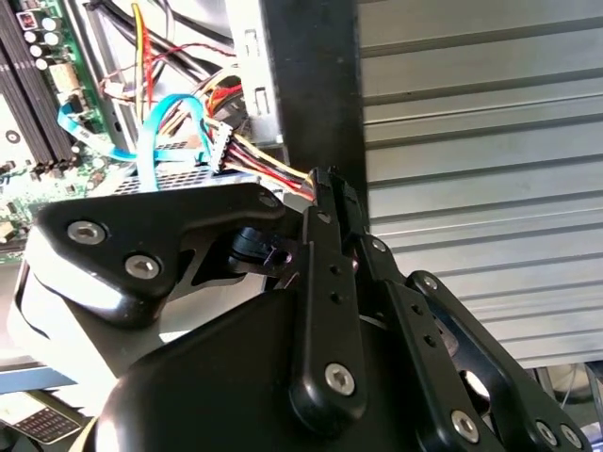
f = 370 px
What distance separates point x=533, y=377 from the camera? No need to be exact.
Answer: roughly 61 centimetres
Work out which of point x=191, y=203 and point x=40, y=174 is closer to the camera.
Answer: point x=191, y=203
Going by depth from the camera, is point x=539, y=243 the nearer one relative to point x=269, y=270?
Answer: no
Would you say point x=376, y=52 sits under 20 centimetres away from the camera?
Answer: no
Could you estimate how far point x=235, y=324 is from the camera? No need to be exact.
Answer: roughly 7 centimetres
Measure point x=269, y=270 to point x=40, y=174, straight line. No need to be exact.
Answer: roughly 31 centimetres
